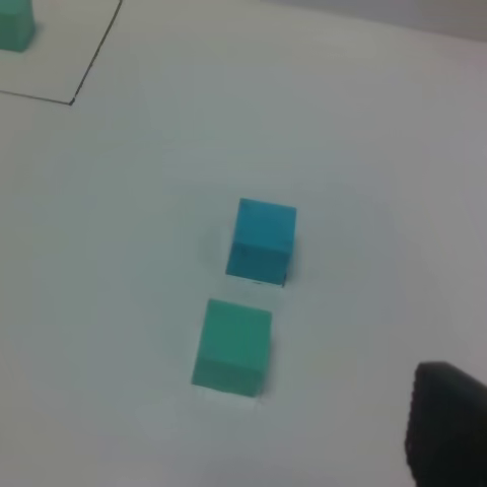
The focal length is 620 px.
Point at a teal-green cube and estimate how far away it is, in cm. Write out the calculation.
Position in the image: (233, 355)
Endpoints: (226, 391), (243, 306)
Size in the image = √((243 - 226)² + (391 - 306)²) = 87 px
Actual size ≈ 5.1 cm
Distance = focal length × actual size / size in the image = 620 × 5.1 / 87 = 36.3 cm
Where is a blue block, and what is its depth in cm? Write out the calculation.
Position in the image: (265, 232)
Endpoints: (255, 279), (270, 203)
Size in the image = √((270 - 255)² + (279 - 203)²) = 77 px
Actual size ≈ 5.2 cm
Distance = focal length × actual size / size in the image = 620 × 5.2 / 77 = 41.9 cm
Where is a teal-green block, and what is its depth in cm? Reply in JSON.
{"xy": [5, 20], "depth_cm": 53.5}
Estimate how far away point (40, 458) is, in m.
0.334
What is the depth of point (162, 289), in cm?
41.1
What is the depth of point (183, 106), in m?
0.533
